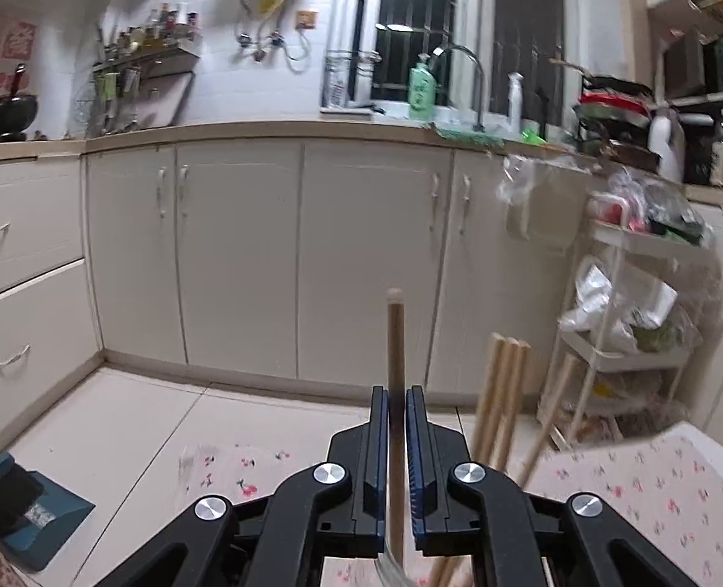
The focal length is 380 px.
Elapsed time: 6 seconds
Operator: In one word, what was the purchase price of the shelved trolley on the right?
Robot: Unknown
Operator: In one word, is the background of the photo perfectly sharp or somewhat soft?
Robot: Soft
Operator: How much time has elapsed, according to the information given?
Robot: 6 seconds
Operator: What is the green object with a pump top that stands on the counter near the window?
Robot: A pump bottle
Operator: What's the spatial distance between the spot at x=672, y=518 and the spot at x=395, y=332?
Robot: Approximately 31.9 cm.
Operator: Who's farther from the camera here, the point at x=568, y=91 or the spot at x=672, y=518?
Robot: The point at x=568, y=91.
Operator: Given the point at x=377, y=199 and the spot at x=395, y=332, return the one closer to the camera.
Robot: The spot at x=395, y=332.
